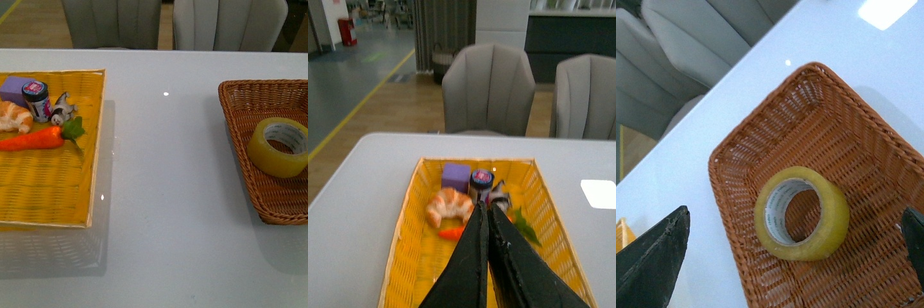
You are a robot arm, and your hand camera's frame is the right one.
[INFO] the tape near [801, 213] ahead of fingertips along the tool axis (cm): 20
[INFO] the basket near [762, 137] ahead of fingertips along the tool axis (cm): 31
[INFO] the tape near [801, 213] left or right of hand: right
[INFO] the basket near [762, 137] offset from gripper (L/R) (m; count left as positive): 0.03
